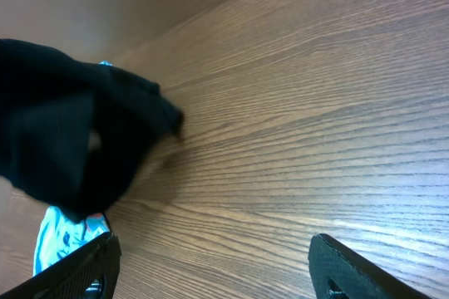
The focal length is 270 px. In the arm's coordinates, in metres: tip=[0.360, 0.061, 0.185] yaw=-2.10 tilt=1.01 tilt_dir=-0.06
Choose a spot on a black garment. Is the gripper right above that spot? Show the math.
Black garment: pixel (32, 96)
Spot straight below the gripper: (341, 262)
Error right in the image ≈ -0.210 m
Error up in the image ≈ 0.144 m
Image right, in the arm's axes = (cos(yaw), sin(yaw)) = (cos(-2.10), sin(-2.10)) = (-0.505, -0.863)
Image up, in the arm's axes = (-sin(yaw), cos(yaw)) = (0.863, -0.505)
Move = error right × image right + error up × image up = -0.210 × (-0.505, -0.863) + 0.144 × (0.863, -0.505) = (0.230, 0.109) m
New position = tip + move = (0.360, 0.061) + (0.230, 0.109) = (0.590, 0.170) m
Length of the move = √(0.230² + 0.109²) = 0.255 m
Lined up (within 0.02 m)? 0.255 ≥ 0.02, so no
